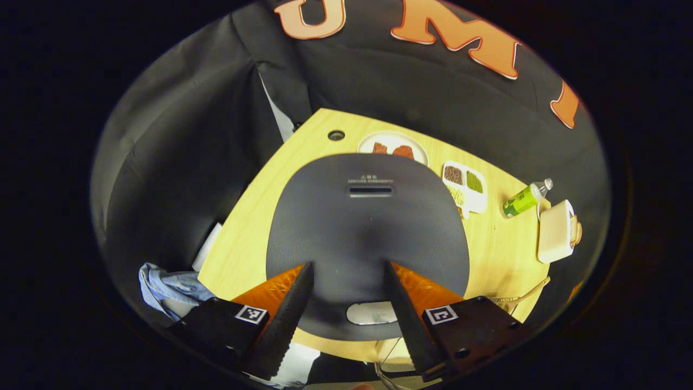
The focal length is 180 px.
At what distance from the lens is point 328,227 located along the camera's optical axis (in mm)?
179

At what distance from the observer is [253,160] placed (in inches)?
35.64

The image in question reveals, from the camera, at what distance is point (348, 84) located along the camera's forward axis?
0.51 meters

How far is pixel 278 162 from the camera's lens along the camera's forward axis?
0.47 m

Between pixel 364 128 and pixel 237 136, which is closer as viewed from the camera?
pixel 364 128

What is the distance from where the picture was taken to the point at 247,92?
0.60 m

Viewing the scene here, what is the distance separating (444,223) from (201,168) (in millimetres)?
858

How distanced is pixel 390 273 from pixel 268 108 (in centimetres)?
107.0

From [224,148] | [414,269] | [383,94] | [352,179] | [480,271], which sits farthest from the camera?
[224,148]

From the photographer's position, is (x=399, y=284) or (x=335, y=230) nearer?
(x=399, y=284)

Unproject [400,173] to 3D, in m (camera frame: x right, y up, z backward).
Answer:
(0.072, 0.035, -0.216)

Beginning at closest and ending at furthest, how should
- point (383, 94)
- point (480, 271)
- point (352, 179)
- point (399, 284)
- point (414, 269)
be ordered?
1. point (399, 284)
2. point (414, 269)
3. point (352, 179)
4. point (480, 271)
5. point (383, 94)

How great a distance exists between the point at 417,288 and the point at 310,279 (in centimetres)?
9.2

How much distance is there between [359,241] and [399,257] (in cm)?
4.5

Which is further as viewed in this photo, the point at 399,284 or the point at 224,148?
the point at 224,148

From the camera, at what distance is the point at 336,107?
65.3 centimetres

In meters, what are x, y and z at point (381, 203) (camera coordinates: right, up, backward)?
(0.041, -0.008, -0.193)

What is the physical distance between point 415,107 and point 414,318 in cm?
61.7

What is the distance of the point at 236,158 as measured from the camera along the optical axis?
2.503ft

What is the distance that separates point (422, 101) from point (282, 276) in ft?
1.99

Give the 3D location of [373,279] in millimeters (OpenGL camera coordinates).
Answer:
(27, -90, -149)

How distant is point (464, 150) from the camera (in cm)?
51.9

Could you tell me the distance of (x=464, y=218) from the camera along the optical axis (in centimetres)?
36.5
